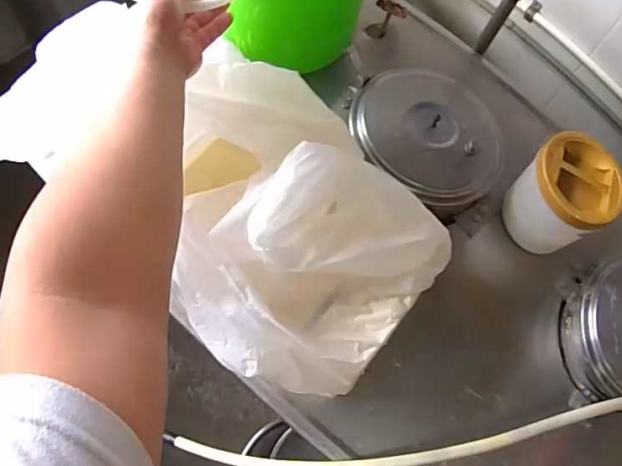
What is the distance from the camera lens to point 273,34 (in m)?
0.730

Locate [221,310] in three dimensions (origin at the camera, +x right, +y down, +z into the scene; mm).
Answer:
(-88, 77, 505)

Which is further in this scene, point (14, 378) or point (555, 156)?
point (555, 156)

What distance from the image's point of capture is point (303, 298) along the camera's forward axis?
570 mm

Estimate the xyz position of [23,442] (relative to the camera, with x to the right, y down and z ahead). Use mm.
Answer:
(-123, 88, 182)

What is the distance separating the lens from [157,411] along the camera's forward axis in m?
0.254

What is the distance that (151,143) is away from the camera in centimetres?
35.6

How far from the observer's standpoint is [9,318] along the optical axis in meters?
0.242

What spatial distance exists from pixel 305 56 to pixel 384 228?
1.127 feet

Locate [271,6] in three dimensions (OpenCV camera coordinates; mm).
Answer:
(-54, -315, 670)

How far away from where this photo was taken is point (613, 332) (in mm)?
646

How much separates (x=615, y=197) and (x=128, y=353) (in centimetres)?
65.8

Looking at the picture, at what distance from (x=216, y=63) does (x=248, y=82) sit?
4.5 centimetres

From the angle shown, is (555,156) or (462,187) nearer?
(555,156)

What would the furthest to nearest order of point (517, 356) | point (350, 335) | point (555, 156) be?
point (517, 356) > point (555, 156) > point (350, 335)

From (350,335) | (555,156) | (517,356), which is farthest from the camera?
(517,356)

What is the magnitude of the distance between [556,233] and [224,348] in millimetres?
496

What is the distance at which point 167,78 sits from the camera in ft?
1.337

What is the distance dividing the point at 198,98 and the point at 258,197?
5.26 inches

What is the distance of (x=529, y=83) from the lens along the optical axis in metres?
1.046

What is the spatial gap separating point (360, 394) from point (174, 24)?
507mm

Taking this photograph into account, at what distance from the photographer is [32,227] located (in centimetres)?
26.8

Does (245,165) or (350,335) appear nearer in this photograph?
(350,335)
